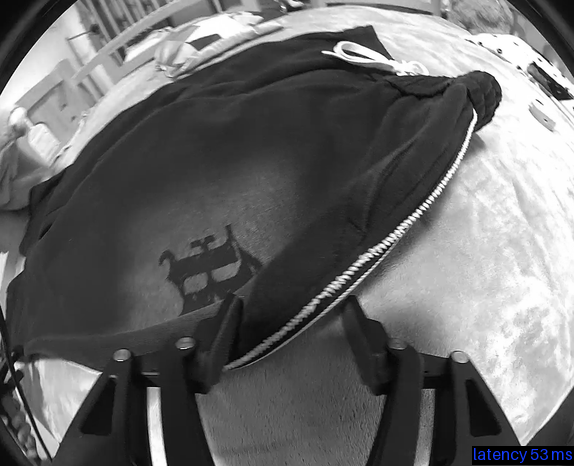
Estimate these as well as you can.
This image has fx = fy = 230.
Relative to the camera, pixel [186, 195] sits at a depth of 0.15 m.
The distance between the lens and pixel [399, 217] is 0.10 m.
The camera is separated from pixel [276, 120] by 0.16 m.
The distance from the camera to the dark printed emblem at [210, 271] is 0.13 m.
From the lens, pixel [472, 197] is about 0.12 m away.
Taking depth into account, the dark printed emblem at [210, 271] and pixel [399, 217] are 0.11 m apart.
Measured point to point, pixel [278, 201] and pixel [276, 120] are 0.08 m apart.
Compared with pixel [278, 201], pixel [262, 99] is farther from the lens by 0.04 m.
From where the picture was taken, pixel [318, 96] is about 0.17 m away.
